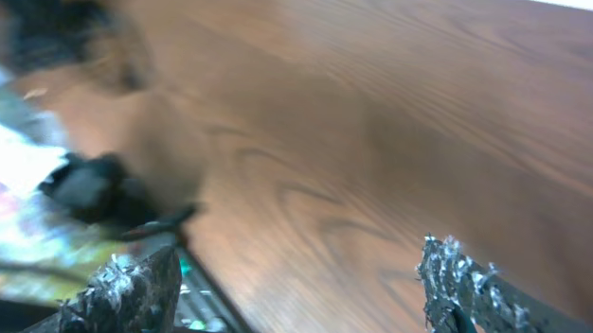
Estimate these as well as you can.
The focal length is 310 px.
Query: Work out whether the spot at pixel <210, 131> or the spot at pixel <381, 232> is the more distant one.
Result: the spot at pixel <210, 131>
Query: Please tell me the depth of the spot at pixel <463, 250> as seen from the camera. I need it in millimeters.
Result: 370 mm
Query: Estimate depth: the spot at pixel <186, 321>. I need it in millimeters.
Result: 391 mm
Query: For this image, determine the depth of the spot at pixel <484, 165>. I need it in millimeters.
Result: 419 mm
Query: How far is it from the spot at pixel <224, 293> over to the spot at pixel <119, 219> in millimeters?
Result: 196 mm
